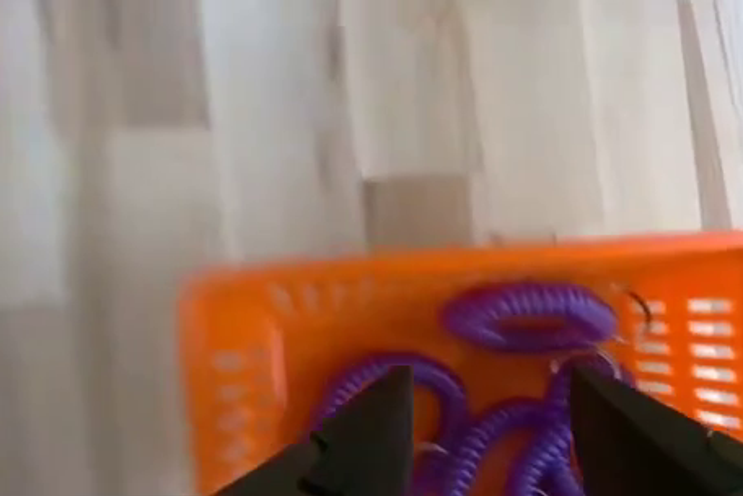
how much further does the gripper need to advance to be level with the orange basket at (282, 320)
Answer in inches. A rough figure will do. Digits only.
2
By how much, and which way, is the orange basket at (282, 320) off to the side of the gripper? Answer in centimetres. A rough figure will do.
6 left
